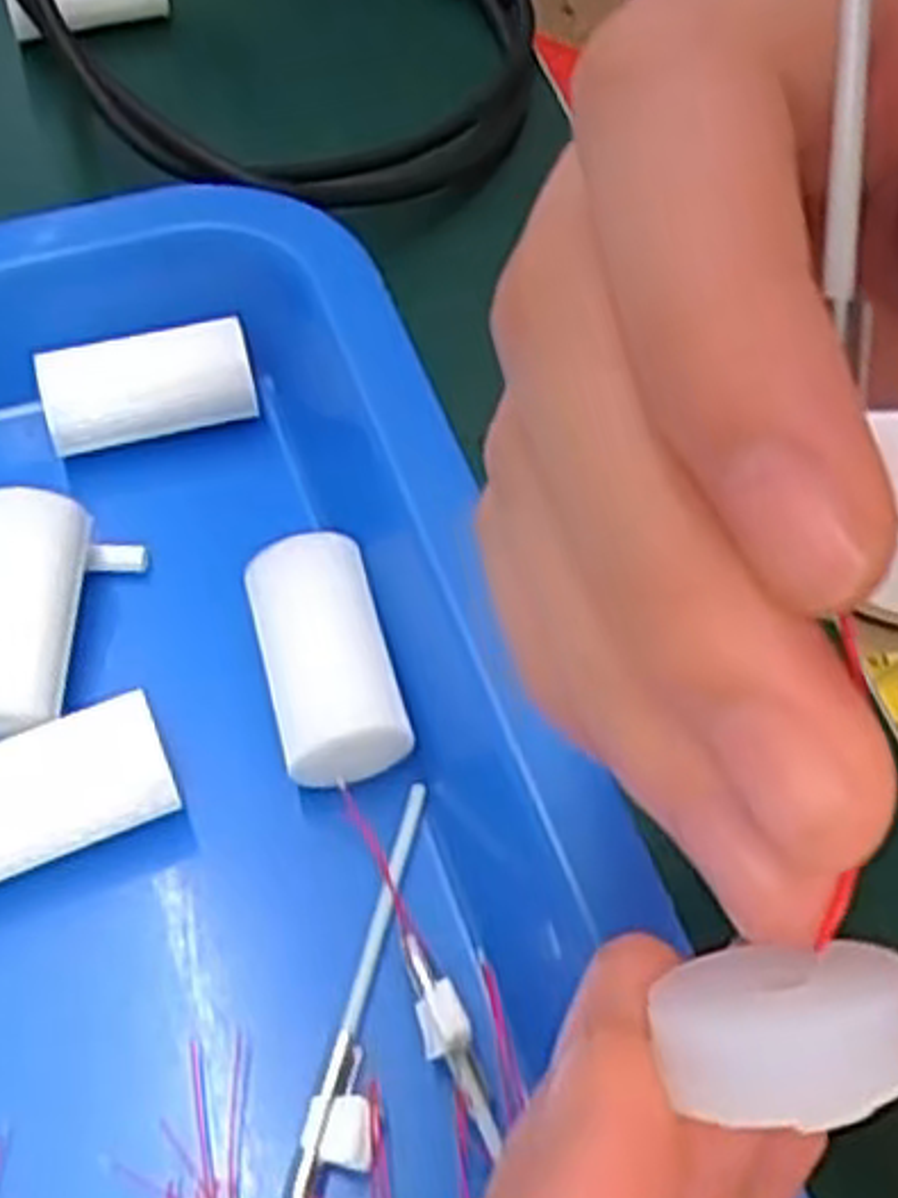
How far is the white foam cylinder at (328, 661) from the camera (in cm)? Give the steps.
Opposite edges: (285, 537), (359, 784)
Real size ≈ 4.4 cm
Apparent size = √((359 − 285)² + (784 − 537)²) = 258 px
Focal length ≈ 1400 px
Depth = focal length × real size ÷ apparent size = 1400 × 4.4 ÷ 258 = 23.9 cm
